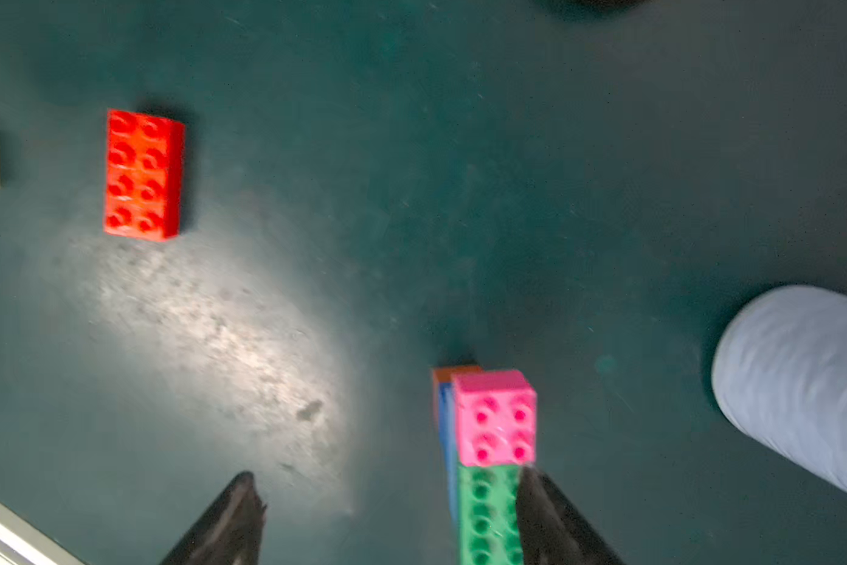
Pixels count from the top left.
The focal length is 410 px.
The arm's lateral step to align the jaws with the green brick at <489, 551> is five centimetres right.
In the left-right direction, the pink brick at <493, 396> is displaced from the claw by five centimetres right.
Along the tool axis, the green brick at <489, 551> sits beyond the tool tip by five centimetres.
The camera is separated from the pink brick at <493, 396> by eighteen centimetres.
